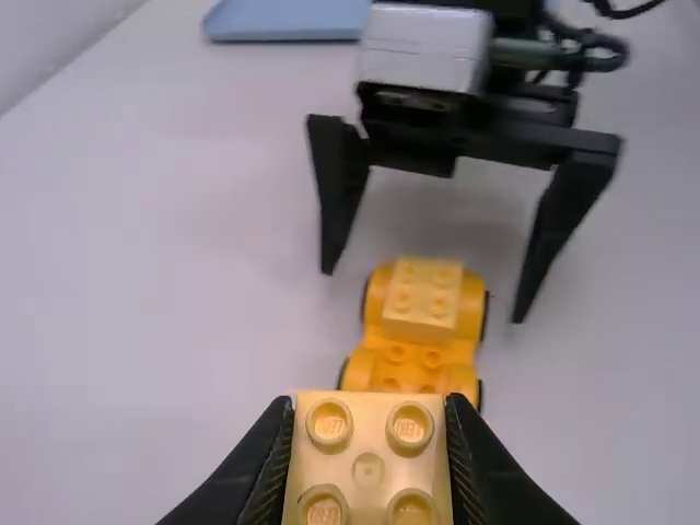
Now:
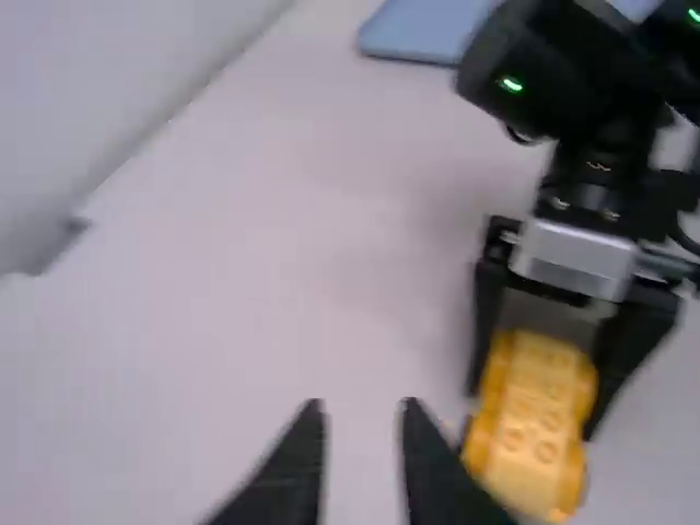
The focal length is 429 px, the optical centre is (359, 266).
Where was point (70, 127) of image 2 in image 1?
out of view
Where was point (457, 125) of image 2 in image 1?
[305, 95]
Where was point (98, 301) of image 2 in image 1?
out of view
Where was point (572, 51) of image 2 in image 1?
out of view
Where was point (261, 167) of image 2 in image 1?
[86, 165]
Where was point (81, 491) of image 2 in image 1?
out of view
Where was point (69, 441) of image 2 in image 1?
out of view
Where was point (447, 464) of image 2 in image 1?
on the gripper
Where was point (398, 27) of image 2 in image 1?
[247, 15]
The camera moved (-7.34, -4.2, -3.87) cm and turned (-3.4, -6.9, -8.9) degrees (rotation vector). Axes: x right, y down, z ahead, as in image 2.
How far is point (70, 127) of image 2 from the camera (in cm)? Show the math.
Same point in image 1: out of view, so can't triangulate
Depth ≈ 39.9 cm
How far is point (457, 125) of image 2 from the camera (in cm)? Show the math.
Same point in image 1: (305, 95)
Lens distortion: small
Corrected for the turn = (305, 95) rotated by (3.4, 6.9, 8.9) degrees = (386, 63)
Parallax in x = 386 - 457 = -71 px
Pixels from centre = 386 - 359 = 27 px
Depth = (focal length × move right - pixels from centre × move ahead) / parallax = (429 × (-7.34) - 27 × (-3.87)) / (-71) = (-3148.86 - (-104.49)) / (-71) = -3044.37 / (-71) = 42.9 cm
